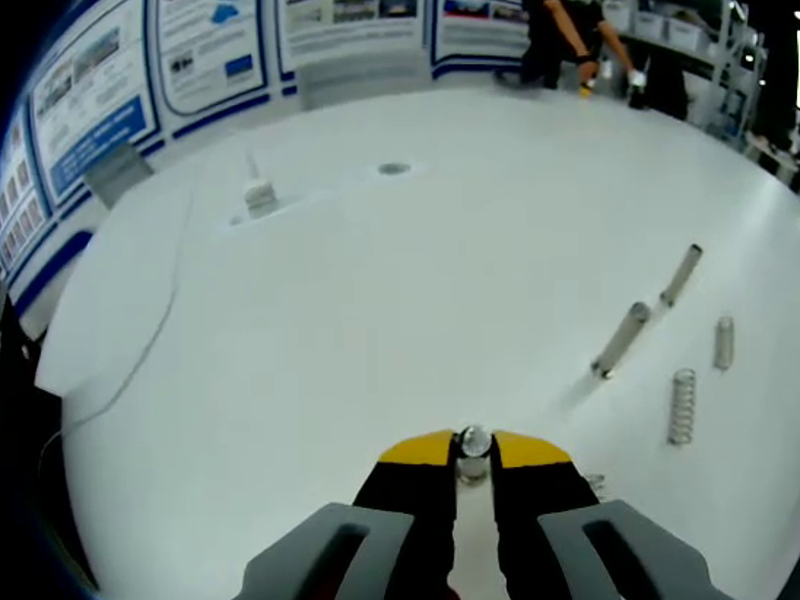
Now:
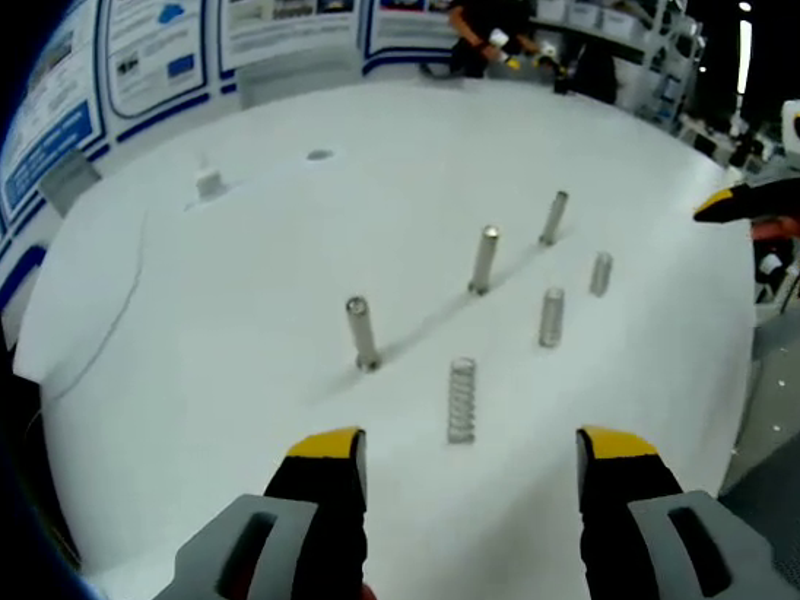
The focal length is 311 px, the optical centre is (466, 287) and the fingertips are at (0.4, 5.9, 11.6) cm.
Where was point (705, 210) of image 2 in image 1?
out of view
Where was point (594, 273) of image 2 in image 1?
[718, 343]
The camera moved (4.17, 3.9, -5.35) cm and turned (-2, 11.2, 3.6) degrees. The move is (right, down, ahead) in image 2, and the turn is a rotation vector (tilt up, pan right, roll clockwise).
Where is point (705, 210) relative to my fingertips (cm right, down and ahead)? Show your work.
In image 1: out of view, so can't triangulate
Depth ≈ 20.8 cm
Right of the camera ≈ 21.1 cm
Down from the camera ≈ -6.7 cm
Offset = (right, down, depth) - fingertips = (21.1, -6.7, 20.8) - (0.4, 5.9, 11.6) = (20.7, -12.6, 9.2) cm
Would the fingertips close on that exact spot? no
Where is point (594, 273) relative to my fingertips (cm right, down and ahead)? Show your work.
In image 1: (718, 343)
Lens distortion: too large to triangulate
Depth ≈ 27.2 cm
Right of the camera ≈ 12.0 cm
Down from the camera ≈ -1.3 cm
Offset = (right, down, depth) - fingertips = (12.0, -1.3, 27.2) - (0.4, 5.9, 11.6) = (11.6, -7.2, 15.6) cm
Would the fingertips close on that exact spot? no
